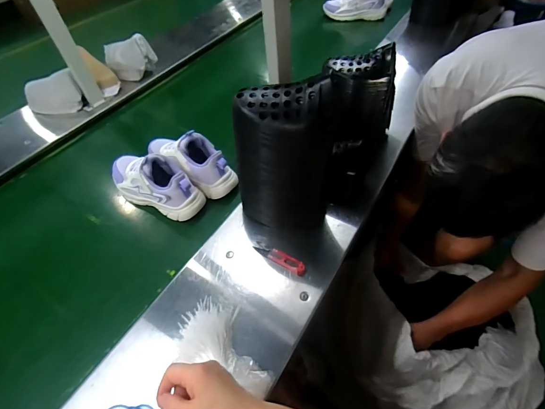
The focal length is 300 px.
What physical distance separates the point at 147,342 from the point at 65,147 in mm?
601

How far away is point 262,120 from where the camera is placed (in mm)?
428

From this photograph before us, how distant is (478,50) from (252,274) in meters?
0.580

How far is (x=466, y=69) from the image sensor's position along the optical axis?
556 mm

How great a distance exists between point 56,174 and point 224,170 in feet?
1.462

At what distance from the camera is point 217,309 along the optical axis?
47.9 cm

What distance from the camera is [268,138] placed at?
444mm

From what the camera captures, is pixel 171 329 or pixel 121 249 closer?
pixel 171 329

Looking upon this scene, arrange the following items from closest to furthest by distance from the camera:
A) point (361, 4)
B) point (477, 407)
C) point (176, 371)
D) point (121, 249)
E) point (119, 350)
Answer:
point (176, 371) < point (119, 350) < point (121, 249) < point (477, 407) < point (361, 4)

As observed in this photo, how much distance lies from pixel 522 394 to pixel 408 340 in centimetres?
43.1

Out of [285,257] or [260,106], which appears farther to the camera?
[285,257]

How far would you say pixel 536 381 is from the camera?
825mm

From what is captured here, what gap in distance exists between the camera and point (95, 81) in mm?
868

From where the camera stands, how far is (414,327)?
71.9cm

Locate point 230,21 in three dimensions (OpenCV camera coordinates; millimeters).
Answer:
(-167, -734, 1212)

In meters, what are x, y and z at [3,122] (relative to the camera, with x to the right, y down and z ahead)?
(-0.776, -0.236, 0.875)

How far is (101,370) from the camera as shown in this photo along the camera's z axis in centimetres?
44.1

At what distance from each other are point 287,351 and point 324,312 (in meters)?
0.483

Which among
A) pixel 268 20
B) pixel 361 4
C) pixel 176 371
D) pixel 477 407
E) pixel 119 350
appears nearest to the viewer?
pixel 176 371

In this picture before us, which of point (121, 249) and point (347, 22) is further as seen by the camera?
point (347, 22)

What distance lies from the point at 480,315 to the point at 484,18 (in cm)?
143.0

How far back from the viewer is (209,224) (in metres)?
0.640

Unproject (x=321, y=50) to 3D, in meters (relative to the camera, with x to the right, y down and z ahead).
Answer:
(0.211, -0.665, 1.304)
